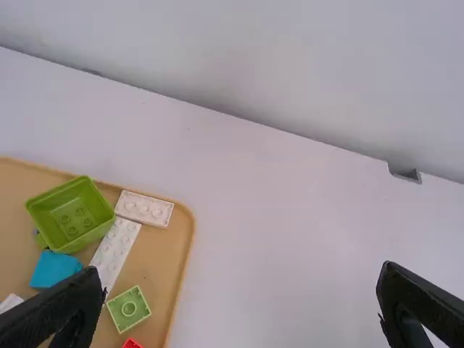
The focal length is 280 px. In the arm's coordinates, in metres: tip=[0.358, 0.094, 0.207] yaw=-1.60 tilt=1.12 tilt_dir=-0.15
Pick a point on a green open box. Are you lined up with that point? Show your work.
Green open box: pixel (73, 214)
Going straight down, the gripper lands: below the image
Error right in the image ≈ -0.135 m
Error up in the image ≈ 0.121 m
Image right, in the arm's axes = (cos(yaw), sin(yaw)) = (cos(-1.60), sin(-1.60)) = (-0.029, -1.000)
Image up, in the arm's axes = (-sin(yaw), cos(yaw)) = (1.000, -0.029)
Move = error right · image right + error up · image up = -0.135 · (-0.029, -1.000) + 0.121 · (1.000, -0.029) = (0.125, 0.131) m
Goal = tip + move = (0.358, 0.094) + (0.125, 0.131) = (0.483, 0.225) m
Distance to move = √(0.125² + 0.131²) = 0.181 m
Lined up (within 0.02 m)? 0.181 ≥ 0.02, so no
